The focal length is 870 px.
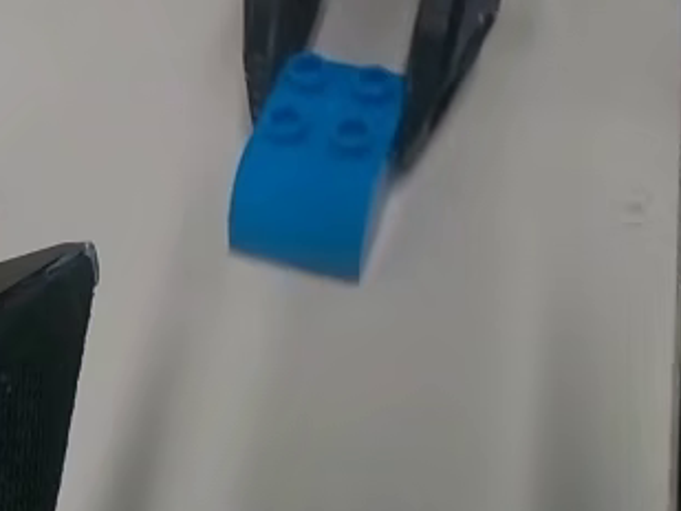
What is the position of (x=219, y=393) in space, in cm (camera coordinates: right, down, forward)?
(-2.5, 2.8, 18.0)

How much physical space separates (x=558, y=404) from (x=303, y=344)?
5.3 centimetres

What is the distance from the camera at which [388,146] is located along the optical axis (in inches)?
7.25

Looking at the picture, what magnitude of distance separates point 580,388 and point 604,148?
0.203 ft

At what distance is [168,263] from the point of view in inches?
7.74

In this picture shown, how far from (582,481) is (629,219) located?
0.203ft

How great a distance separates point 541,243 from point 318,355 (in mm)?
56

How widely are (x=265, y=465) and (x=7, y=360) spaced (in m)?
0.102

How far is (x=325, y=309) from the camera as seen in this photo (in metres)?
0.189

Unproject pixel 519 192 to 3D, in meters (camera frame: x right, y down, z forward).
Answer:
(0.041, -0.015, 0.202)

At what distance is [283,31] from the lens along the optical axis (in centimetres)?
20.7

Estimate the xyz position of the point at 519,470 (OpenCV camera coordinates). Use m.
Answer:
(0.034, 0.041, 0.170)

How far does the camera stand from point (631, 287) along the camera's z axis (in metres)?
0.189

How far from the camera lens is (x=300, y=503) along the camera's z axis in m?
0.168

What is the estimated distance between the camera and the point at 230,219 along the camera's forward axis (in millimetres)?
190

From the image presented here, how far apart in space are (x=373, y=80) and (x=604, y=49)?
7.1 cm

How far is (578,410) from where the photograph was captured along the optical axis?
0.575 ft

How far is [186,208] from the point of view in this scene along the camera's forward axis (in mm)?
204
